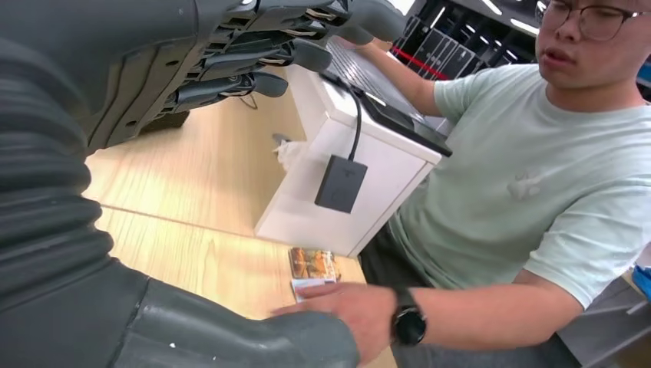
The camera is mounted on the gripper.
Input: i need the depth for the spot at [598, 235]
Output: 46.4 centimetres
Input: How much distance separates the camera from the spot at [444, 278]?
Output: 68.8 centimetres
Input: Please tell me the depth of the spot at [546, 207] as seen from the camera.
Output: 54.3 centimetres
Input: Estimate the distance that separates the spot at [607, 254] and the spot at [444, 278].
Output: 29.0 centimetres
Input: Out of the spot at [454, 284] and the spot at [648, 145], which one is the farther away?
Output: the spot at [454, 284]
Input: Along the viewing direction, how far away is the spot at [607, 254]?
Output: 45.4 centimetres
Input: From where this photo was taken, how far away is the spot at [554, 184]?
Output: 53.7 centimetres
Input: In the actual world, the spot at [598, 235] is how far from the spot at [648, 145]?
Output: 15.4 centimetres
